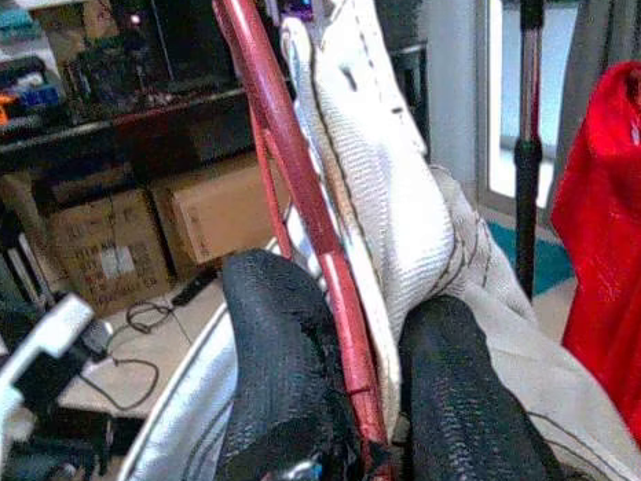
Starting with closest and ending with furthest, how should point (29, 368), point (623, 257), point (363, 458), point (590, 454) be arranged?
1. point (363, 458)
2. point (590, 454)
3. point (29, 368)
4. point (623, 257)

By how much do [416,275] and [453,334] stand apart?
1.1 centimetres

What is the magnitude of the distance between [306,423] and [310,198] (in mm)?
31

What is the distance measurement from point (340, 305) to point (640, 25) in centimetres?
142.9

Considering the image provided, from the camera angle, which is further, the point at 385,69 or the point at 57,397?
the point at 57,397

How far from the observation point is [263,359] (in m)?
0.07

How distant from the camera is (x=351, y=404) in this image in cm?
6.4

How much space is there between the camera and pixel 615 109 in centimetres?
56.2

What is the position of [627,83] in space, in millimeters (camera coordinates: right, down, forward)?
(310, -158, 561)

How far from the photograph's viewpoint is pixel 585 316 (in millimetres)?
662

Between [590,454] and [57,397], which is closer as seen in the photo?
[590,454]

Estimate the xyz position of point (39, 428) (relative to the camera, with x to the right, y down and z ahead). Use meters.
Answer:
(-0.138, 0.092, 0.269)

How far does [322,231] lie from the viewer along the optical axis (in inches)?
3.02

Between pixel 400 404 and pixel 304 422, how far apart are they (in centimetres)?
1.7

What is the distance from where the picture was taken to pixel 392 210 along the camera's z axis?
0.09 meters

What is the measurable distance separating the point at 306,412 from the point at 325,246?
0.079 ft

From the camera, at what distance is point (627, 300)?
0.57 m

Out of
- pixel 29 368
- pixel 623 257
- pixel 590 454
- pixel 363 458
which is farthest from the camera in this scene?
pixel 623 257

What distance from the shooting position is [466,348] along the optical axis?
0.248ft

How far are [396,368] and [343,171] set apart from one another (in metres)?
0.03

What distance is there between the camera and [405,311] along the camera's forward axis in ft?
0.27

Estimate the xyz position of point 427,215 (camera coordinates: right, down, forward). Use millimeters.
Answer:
(17, -4, 89)

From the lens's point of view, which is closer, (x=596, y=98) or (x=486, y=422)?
(x=486, y=422)
